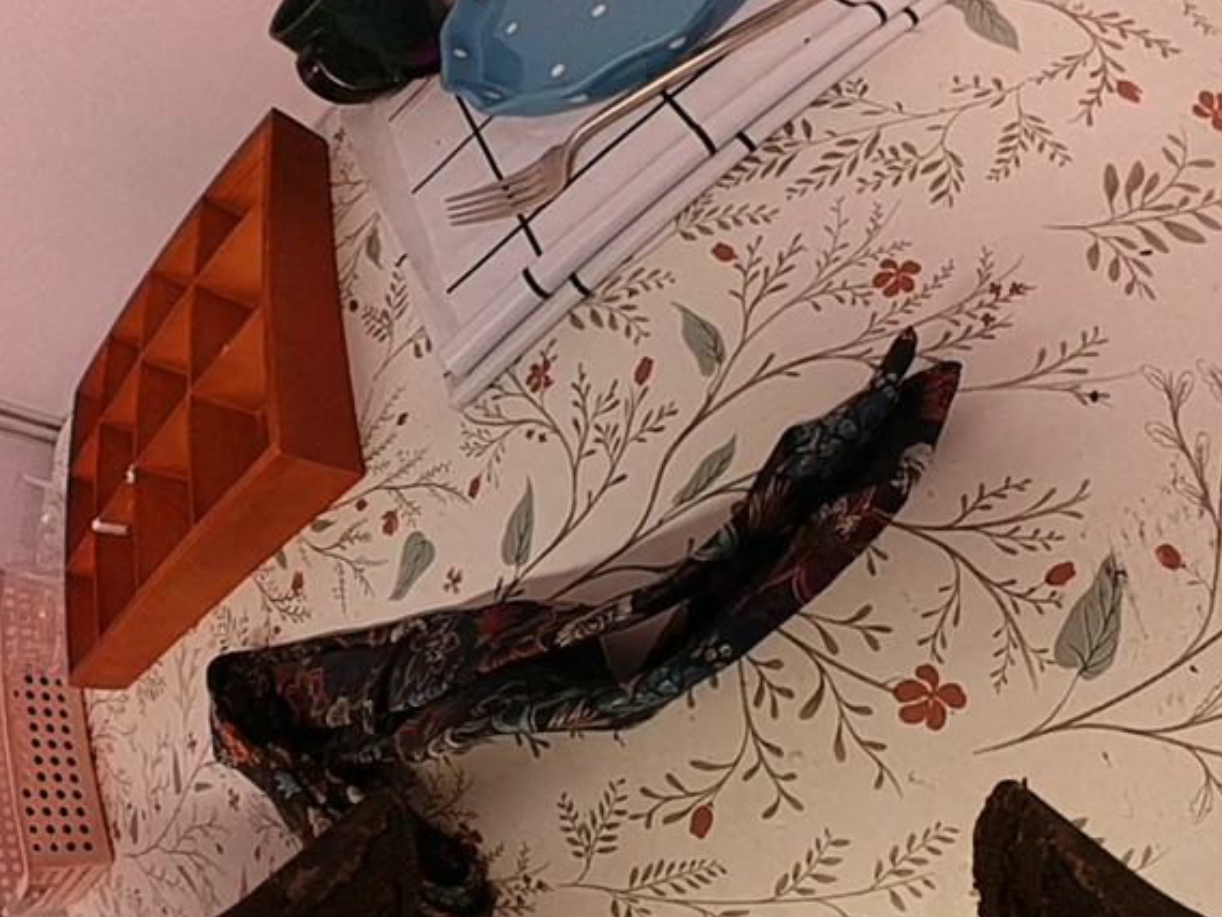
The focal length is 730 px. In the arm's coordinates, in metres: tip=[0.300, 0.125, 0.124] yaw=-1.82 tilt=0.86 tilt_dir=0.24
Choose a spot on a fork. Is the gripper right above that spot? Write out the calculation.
Fork: pixel (544, 179)
Going straight down, the gripper lands at: (887, 742)
Error right in the image ≈ -0.124 m
Error up in the image ≈ 0.226 m
Image right, in the arm's axes = (cos(yaw), sin(yaw)) = (cos(-1.82), sin(-1.82)) = (-0.247, -0.969)
Image up, in the arm's axes = (-sin(yaw), cos(yaw)) = (0.969, -0.247)
Move = error right × image right + error up × image up = -0.124 × (-0.247, -0.969) + 0.226 × (0.969, -0.247) = (0.250, 0.064) m
Goal = tip + move = (0.300, 0.125) + (0.250, 0.064) = (0.550, 0.189) m
Length of the move = √(0.250² + 0.064²) = 0.258 m
Lined up (within 0.02 m)? 0.258 ≥ 0.02, so no
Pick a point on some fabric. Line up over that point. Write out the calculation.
Fabric: pixel (321, 718)
Going straight down, the gripper lands at: (887, 742)
Error right in the image ≈ -0.239 m
Error up in the image ≈ -0.003 m
Image right, in the arm's axes = (cos(yaw), sin(yaw)) = (cos(-1.82), sin(-1.82)) = (-0.247, -0.969)
Image up, in the arm's axes = (-sin(yaw), cos(yaw)) = (0.969, -0.247)
Move = error right × image right + error up × image up = -0.239 × (-0.247, -0.969) + (-0.003) × (0.969, -0.247) = (0.056, 0.232) m
Goal = tip + move = (0.300, 0.125) + (0.056, 0.232) = (0.356, 0.357) m
Length of the move = √(0.056² + 0.232²) = 0.239 m
Lined up already (within 0.02 m)? 0.239 ≥ 0.02, so no
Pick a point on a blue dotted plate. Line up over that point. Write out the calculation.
Blue dotted plate: pixel (559, 28)
Going straight down, the gripper lands at: (887, 742)
Error right in the image ≈ -0.117 m
Error up in the image ≈ 0.317 m
Image right, in the arm's axes = (cos(yaw), sin(yaw)) = (cos(-1.82), sin(-1.82)) = (-0.247, -0.969)
Image up, in the arm's axes = (-sin(yaw), cos(yaw)) = (0.969, -0.247)
Move = error right × image right + error up × image up = -0.117 × (-0.247, -0.969) + 0.317 × (0.969, -0.247) = (0.336, 0.035) m
Goal = tip + move = (0.300, 0.125) + (0.336, 0.035) = (0.636, 0.160) m
Length of the move = √(0.336² + 0.035²) = 0.338 m
Lined up already (within 0.02 m)? 0.338 ≥ 0.02, so no
